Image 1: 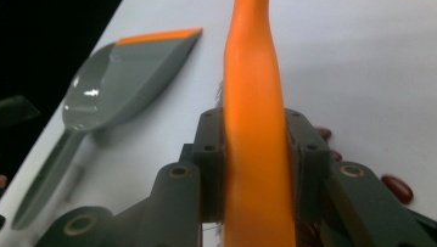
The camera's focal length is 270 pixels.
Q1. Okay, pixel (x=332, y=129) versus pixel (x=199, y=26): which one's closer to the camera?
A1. Pixel (x=332, y=129)

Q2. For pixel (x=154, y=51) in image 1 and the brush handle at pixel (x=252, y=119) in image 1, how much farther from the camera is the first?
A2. Around 23.3 cm

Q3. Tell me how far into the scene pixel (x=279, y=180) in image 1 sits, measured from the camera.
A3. Around 7.9 cm

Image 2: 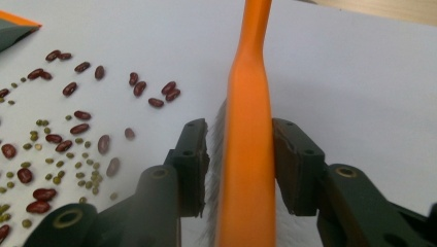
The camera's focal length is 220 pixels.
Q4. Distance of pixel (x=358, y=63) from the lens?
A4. Around 21.0 cm

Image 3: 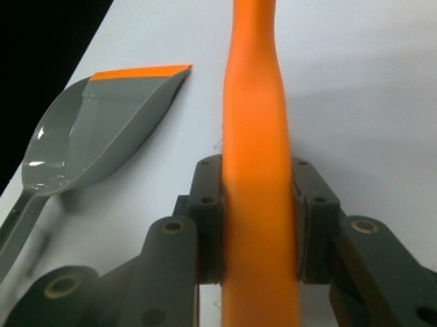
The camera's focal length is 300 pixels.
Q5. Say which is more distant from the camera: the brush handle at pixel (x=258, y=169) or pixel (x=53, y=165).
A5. Pixel (x=53, y=165)

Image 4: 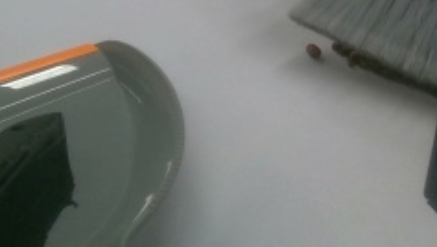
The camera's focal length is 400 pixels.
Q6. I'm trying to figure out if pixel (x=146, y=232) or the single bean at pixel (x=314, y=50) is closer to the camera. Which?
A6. Pixel (x=146, y=232)

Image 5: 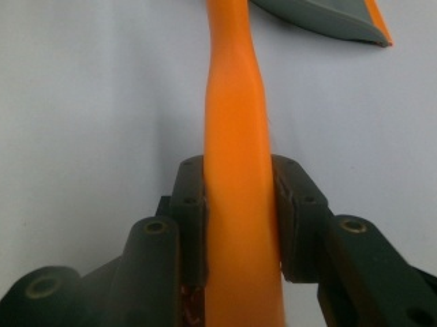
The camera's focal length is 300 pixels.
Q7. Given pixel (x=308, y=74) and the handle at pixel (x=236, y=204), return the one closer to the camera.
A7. The handle at pixel (x=236, y=204)

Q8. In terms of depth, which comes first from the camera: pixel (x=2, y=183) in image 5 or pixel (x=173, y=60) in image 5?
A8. Pixel (x=2, y=183) in image 5

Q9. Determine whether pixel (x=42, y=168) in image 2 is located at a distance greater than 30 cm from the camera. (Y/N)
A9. N

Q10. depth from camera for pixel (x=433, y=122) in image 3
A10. Around 12.2 cm

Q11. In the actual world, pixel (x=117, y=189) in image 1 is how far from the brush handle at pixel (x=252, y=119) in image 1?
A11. Around 21.0 cm

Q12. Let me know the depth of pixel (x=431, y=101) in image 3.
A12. Around 12.6 cm

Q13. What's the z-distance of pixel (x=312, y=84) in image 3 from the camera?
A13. Around 16.8 cm

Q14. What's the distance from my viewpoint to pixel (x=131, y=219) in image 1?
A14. Around 6.5 cm

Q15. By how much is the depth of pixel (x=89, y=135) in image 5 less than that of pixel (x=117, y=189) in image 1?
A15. 9.1 cm

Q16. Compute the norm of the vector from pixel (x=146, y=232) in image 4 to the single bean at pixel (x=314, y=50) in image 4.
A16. Around 18.1 cm

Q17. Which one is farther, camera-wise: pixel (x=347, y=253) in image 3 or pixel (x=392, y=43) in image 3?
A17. Pixel (x=392, y=43) in image 3

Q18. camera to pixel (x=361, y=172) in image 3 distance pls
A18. Around 13.2 cm

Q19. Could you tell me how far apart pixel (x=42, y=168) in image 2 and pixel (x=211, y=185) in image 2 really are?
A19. Around 13.5 cm

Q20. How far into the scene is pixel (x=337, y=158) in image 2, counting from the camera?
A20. Around 16.3 cm

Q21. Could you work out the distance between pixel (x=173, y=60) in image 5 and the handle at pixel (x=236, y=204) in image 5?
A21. Around 14.1 cm

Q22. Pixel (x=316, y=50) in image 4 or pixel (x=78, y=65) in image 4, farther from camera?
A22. Pixel (x=316, y=50) in image 4

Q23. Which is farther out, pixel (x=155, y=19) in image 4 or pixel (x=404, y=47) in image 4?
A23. Pixel (x=155, y=19) in image 4

